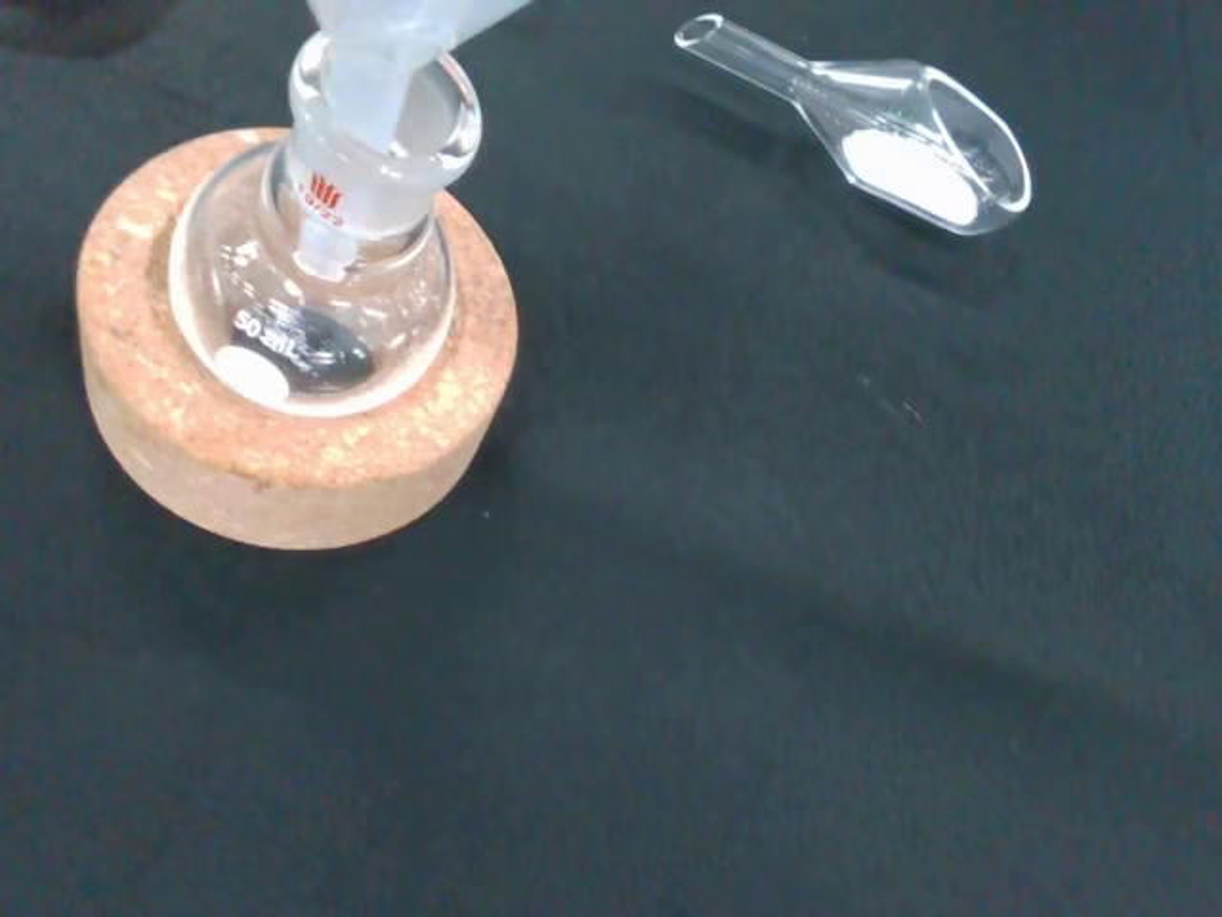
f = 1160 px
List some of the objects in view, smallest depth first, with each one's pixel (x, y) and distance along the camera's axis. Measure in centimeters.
- cork ring stand: [231, 467]; 19.5 cm
- round-bottom glass flask: [312, 274]; 19.6 cm
- glass weighing funnel: [907, 134]; 31.9 cm

